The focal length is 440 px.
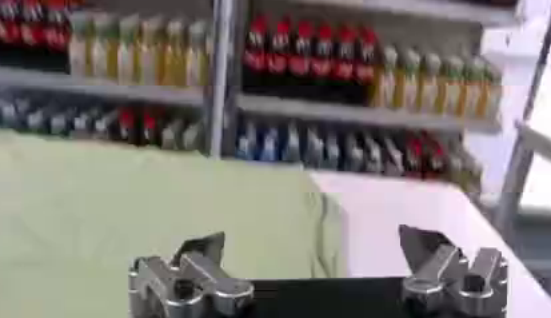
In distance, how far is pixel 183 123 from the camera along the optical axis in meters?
1.32

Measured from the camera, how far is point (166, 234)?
449 millimetres

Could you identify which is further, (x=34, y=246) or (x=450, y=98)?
(x=450, y=98)

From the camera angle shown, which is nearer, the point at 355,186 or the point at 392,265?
the point at 392,265

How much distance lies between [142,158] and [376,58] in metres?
0.91

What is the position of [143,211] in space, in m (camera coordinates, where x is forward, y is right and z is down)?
(0.479, -0.139, 0.055)

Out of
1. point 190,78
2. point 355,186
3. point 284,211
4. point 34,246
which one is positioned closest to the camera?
point 34,246

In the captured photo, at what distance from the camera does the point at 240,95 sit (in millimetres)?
1227

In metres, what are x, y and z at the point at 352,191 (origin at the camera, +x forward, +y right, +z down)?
(0.578, 0.102, 0.043)

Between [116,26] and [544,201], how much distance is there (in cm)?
221.7

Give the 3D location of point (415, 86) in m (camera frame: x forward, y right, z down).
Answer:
(1.307, 0.424, -0.220)

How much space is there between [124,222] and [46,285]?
101 millimetres

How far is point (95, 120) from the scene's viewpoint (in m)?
1.24

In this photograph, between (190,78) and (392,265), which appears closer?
(392,265)

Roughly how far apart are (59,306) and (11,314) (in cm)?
3.1

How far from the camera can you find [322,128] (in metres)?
1.37

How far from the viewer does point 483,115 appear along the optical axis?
1372 mm

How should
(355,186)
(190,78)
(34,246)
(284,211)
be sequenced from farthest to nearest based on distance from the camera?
1. (190,78)
2. (355,186)
3. (284,211)
4. (34,246)

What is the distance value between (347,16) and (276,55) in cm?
28.3

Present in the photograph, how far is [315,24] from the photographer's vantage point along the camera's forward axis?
1.32 meters

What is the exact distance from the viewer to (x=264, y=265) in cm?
42.3

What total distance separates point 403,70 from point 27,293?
1.17m

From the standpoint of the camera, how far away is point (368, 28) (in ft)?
4.46
